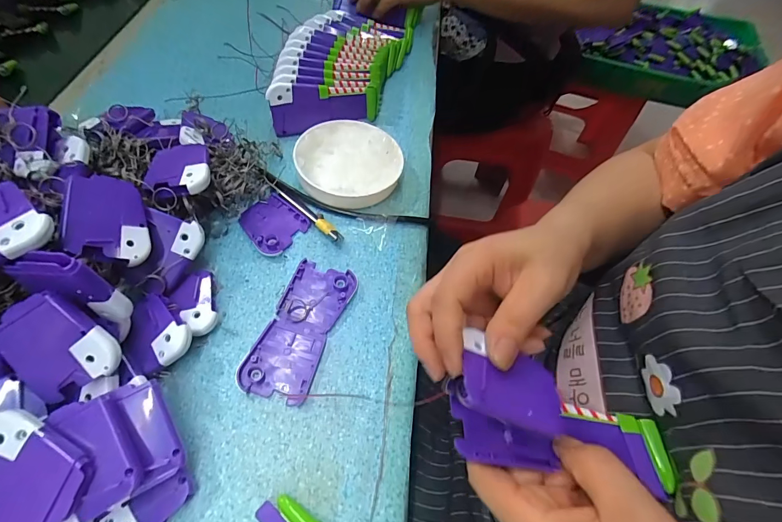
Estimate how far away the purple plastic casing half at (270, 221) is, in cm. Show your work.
Opposite edges: (252, 243), (292, 207)
Physical size ≈ 5.0 cm
Size in pixels = √((292 - 252)² + (243 - 207)²) = 54 px
Focal length ≈ 370 px
Distance from the camera = focal length × physical size / size in pixels = 370 × 5.0 / 54 = 34.3 cm
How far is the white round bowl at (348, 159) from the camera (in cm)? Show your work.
Opposite edges: (293, 163), (404, 163)
Physical size ≈ 11.2 cm
Size in pixels = 404 - 293 = 111 px
Distance from the camera = focal length × physical size / size in pixels = 370 × 11.2 / 111 = 37.3 cm
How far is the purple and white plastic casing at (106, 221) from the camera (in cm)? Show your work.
Opposite edges: (108, 176), (108, 259)
Physical size ≈ 5.8 cm
Size in pixels = 259 - 176 = 83 px
Distance from the camera = focal length × physical size / size in pixels = 370 × 5.8 / 83 = 25.9 cm
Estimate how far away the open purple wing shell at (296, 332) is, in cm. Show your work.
Opposite edges: (328, 269), (268, 397)
Physical size ≈ 11.2 cm
Size in pixels = √((328 - 268)² + (397 - 269)²) = 141 px
Distance from the camera = focal length × physical size / size in pixels = 370 × 11.2 / 141 = 29.4 cm
